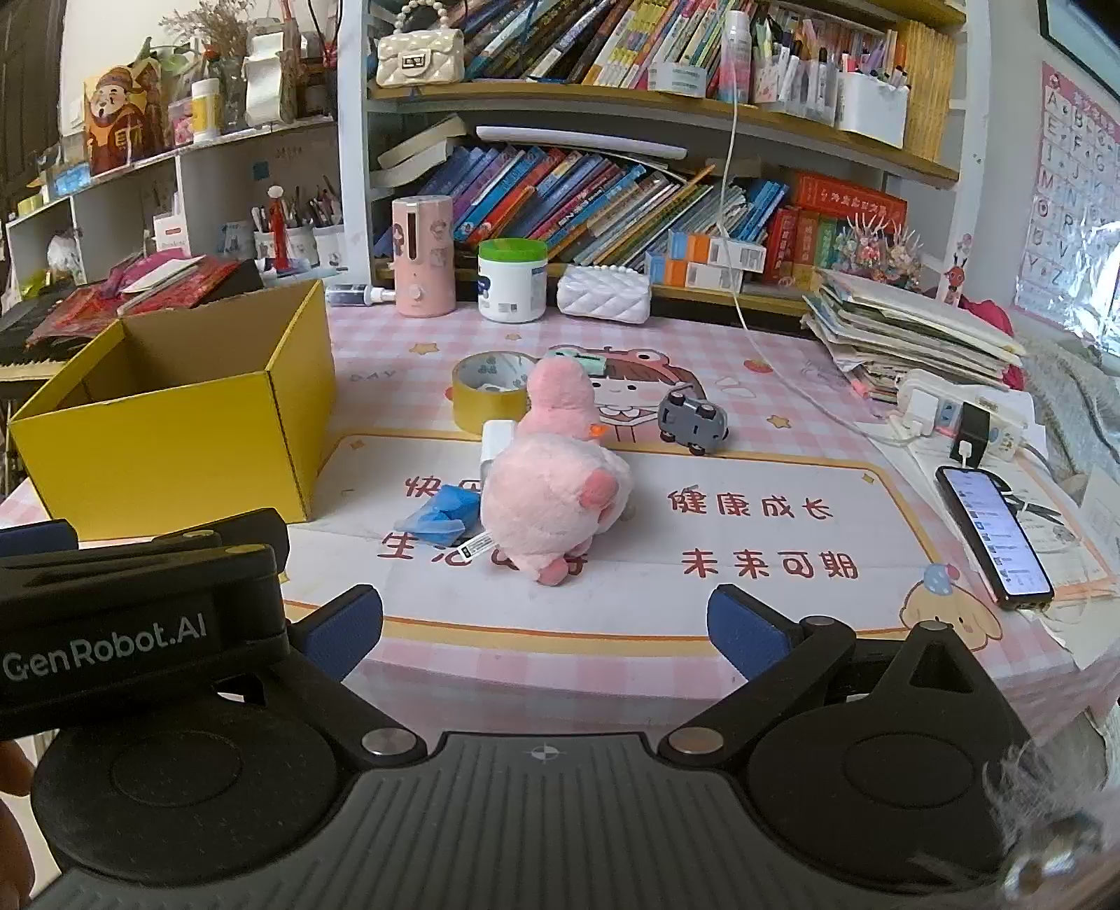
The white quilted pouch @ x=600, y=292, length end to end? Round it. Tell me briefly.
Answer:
Somewhere around 12 centimeters.
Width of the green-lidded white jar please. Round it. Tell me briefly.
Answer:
Just about 9 centimeters.
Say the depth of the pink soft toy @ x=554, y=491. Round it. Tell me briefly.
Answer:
Around 28 centimeters.
